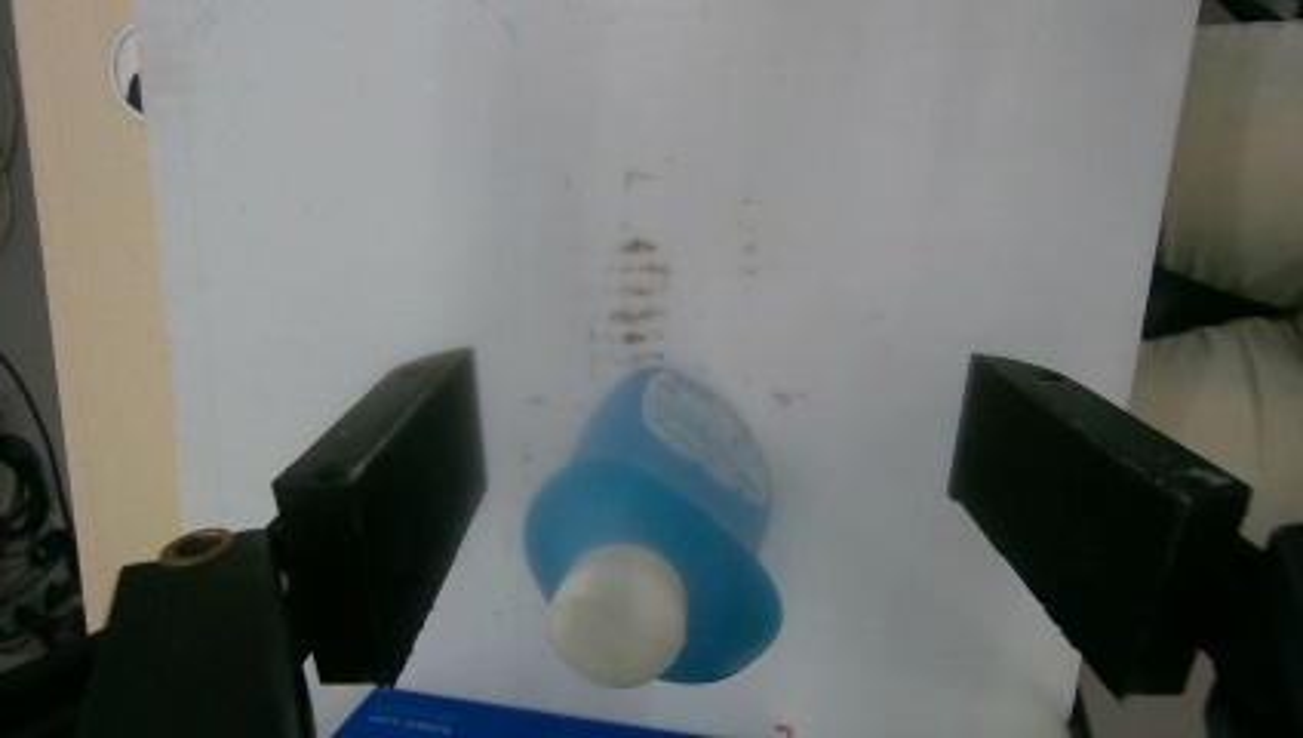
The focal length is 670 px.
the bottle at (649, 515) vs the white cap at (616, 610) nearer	the white cap
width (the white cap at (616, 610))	0.032 m
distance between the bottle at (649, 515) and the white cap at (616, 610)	0.032 m
